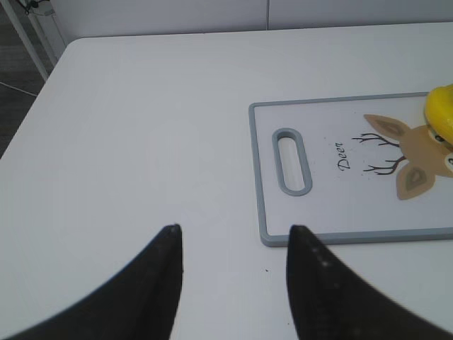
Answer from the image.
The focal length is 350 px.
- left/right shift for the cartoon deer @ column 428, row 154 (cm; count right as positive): +24.6
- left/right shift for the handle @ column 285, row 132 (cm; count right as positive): +7.4
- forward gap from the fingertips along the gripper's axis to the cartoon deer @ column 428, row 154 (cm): 31.2
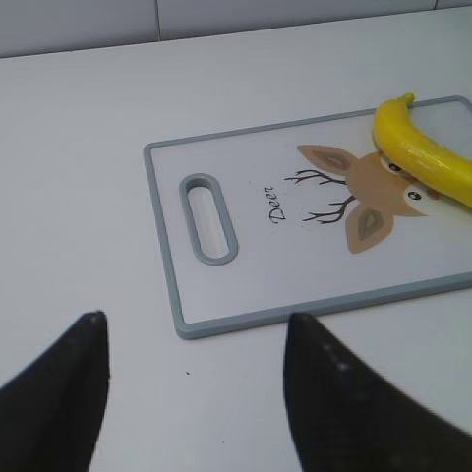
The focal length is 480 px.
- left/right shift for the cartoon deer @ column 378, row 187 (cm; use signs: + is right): +17.8
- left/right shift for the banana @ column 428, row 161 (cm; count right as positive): +21.4
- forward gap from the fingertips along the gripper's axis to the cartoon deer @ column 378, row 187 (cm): 34.5
